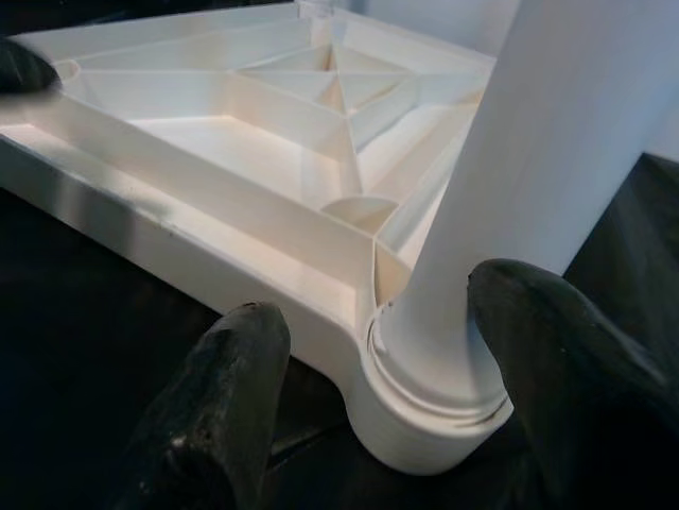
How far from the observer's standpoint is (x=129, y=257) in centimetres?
18.5

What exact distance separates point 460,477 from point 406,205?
4.00 inches

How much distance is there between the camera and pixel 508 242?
96mm

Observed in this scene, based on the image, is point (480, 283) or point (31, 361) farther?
point (31, 361)

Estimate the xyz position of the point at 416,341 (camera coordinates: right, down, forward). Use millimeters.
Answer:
(21, 26, 119)

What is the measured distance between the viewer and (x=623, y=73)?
75mm

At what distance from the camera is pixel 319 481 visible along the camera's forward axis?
137 mm

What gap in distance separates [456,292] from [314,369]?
3.12 inches

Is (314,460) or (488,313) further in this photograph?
(314,460)

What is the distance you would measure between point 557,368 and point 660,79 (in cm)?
5.4

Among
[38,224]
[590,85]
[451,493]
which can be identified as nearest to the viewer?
[590,85]

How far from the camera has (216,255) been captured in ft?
0.522

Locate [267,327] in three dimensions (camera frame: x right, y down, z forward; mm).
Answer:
(-14, 16, 86)

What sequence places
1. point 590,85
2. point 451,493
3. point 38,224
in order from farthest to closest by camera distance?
point 38,224, point 451,493, point 590,85

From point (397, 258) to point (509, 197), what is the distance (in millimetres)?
63

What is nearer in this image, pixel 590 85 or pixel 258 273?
pixel 590 85

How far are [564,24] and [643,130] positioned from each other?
26 mm

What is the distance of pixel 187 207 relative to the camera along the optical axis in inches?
7.49

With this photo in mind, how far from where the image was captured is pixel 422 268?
0.112m

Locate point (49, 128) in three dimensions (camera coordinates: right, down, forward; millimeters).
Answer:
(-138, -57, 205)

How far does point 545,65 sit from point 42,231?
0.665 ft

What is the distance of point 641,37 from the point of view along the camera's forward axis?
71mm

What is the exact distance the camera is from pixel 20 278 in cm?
17.1
